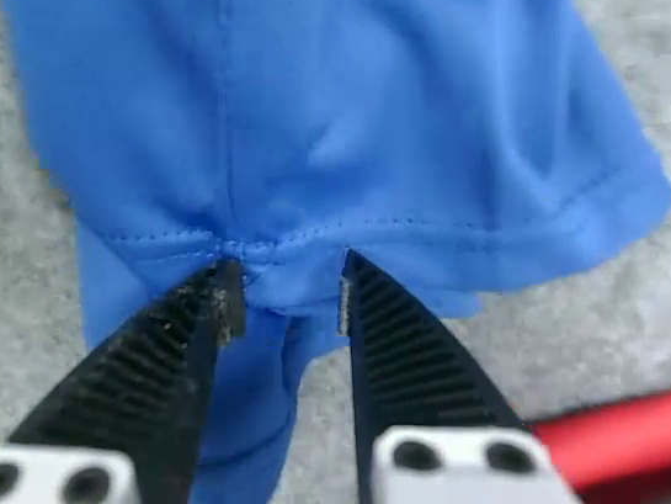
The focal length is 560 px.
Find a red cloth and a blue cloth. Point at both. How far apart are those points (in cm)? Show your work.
Red cloth: at (614, 451), depth: about 15.4 cm
Blue cloth: at (273, 90), depth: about 11.4 cm
Difference across the image: about 13.1 cm
Depth difference = 15.4 - 11.4 = 4.0 cm
Total distance = sqrt(difference across the image^2 + depth difference^2) = sqrt(13.1^2 + 4.0^2) = 13.7 cm
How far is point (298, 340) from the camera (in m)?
0.143
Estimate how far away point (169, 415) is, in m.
0.089
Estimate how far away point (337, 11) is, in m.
0.111
